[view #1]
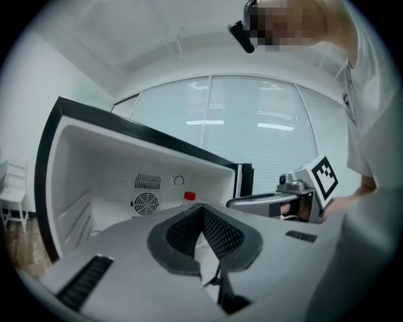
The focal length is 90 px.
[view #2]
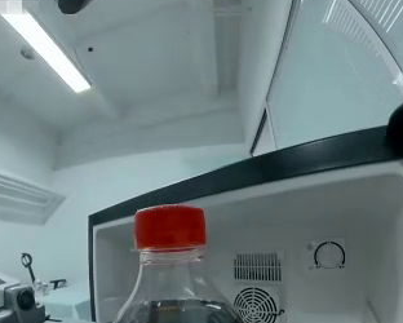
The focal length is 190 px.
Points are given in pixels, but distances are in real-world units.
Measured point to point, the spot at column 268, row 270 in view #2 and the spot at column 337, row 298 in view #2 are 12 cm apart.
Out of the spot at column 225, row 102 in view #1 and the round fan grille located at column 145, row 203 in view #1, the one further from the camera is the spot at column 225, row 102 in view #1.
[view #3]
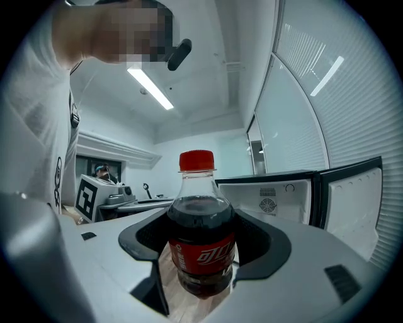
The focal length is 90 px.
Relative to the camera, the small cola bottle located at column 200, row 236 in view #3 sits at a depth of 7 cm.
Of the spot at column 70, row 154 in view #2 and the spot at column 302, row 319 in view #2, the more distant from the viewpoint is the spot at column 70, row 154 in view #2.
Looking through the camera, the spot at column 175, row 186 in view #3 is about 255 cm away.
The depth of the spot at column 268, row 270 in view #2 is 28 cm.
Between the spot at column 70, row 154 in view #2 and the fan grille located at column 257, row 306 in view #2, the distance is 316 cm.
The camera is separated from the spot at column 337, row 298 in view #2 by 20 cm.
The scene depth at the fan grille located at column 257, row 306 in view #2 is 25 cm.
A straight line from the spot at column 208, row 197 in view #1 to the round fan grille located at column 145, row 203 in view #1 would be 21 cm long.
